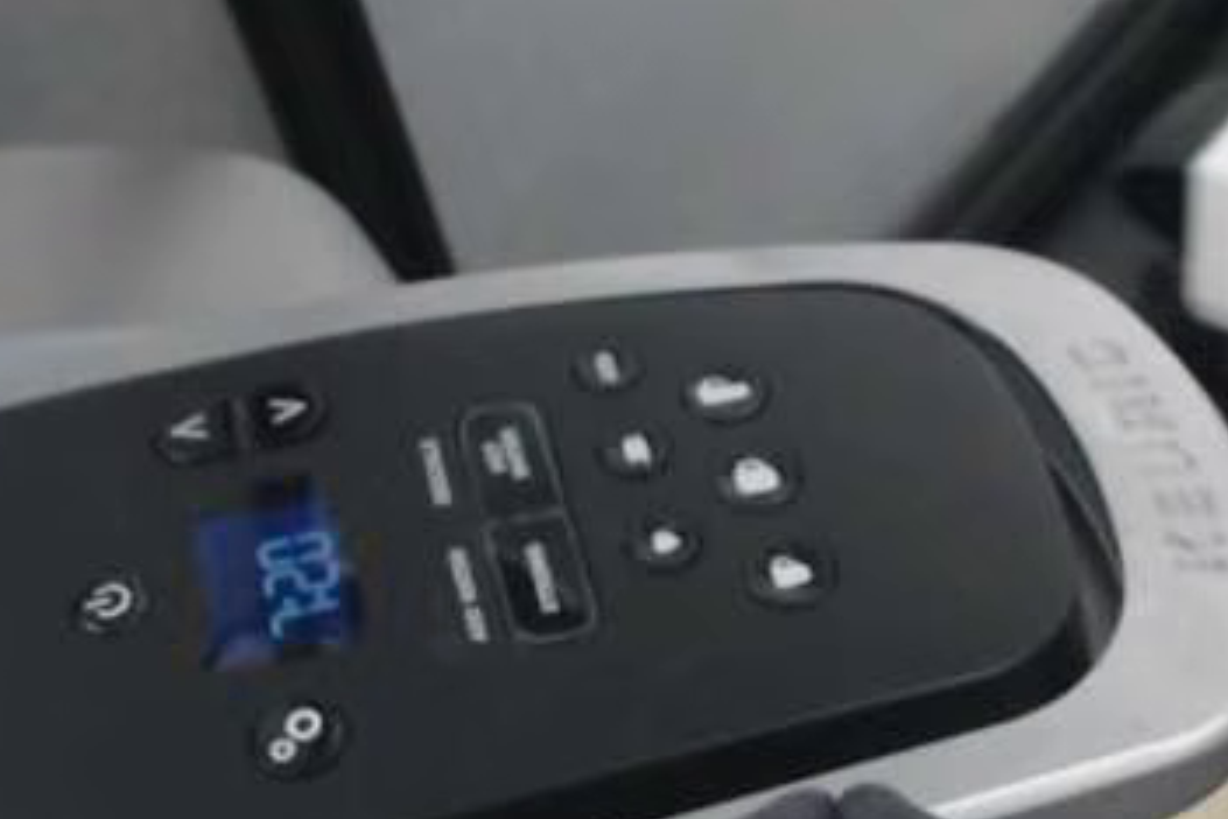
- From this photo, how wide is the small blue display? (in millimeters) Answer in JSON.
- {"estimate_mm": 17}
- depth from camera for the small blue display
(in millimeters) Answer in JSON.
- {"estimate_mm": 264}
